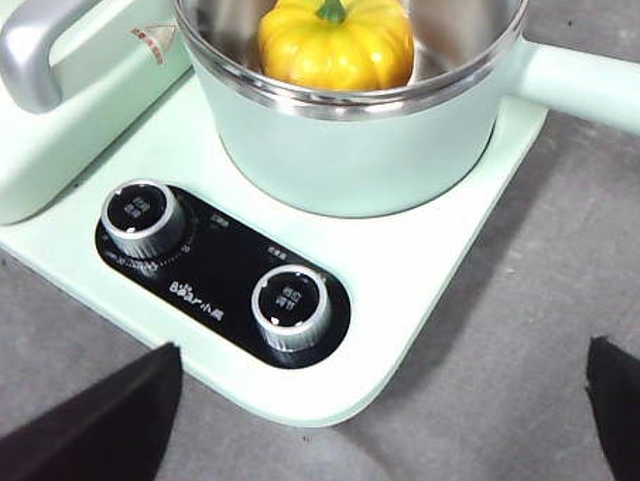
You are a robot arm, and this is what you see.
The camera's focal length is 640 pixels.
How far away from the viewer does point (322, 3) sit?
0.321m.

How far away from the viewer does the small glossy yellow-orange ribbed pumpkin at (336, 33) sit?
0.309m.

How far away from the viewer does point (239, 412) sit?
0.333m.

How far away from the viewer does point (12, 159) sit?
0.307m.

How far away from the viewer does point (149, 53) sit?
0.338m.

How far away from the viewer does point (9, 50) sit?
0.295m.

